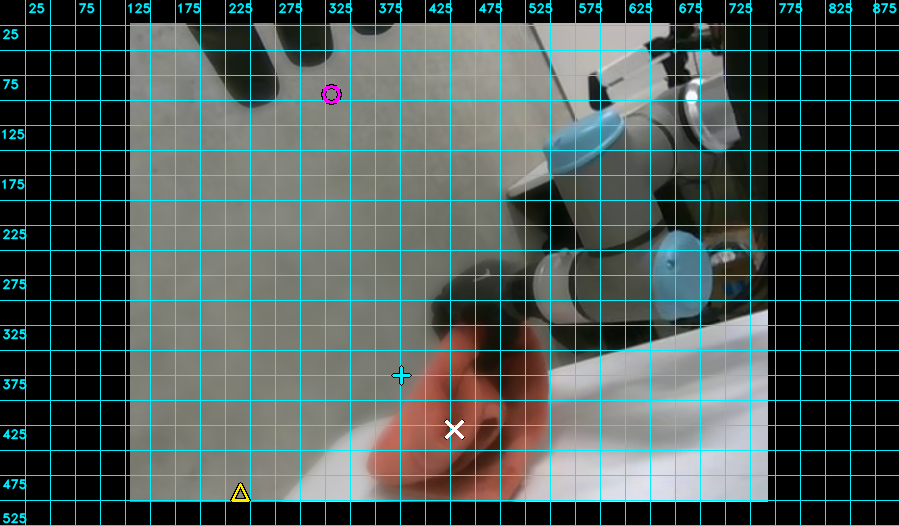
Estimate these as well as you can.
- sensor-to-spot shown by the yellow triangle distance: 76.1 cm
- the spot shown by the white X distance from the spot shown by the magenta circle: 83.3 cm
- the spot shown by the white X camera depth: 56.7 cm
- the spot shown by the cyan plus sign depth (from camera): 109.0 cm
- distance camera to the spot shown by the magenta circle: 118.8 cm
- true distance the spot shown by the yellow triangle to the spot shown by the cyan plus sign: 38.2 cm
